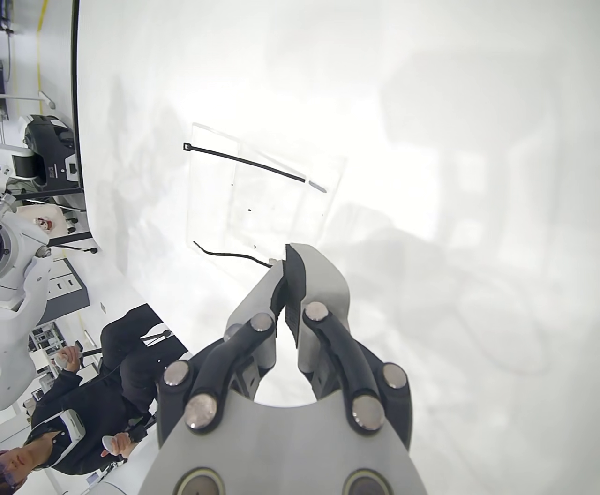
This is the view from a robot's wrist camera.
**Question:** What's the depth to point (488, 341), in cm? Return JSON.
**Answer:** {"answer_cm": 12.0}

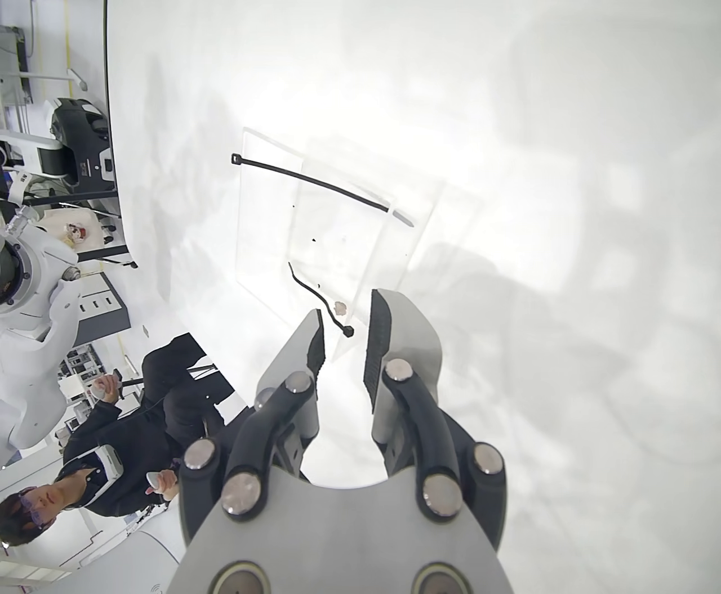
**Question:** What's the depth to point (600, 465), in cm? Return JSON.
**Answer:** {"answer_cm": 11.6}

